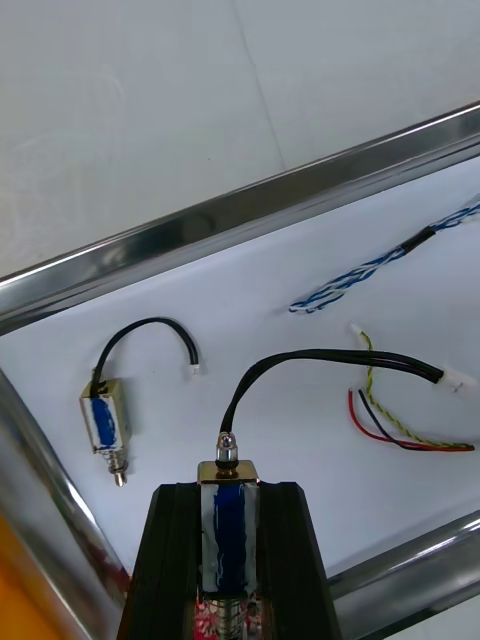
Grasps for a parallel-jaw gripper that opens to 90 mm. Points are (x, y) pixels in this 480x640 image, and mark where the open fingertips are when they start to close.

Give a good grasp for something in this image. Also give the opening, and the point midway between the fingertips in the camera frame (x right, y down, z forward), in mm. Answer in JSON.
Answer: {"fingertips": [[336, 379], [350, 326]], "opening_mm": 28, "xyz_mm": [56, 22, 196]}

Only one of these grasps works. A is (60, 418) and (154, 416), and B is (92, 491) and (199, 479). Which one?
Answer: A

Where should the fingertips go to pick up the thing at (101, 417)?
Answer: [[64, 425], [150, 409]]

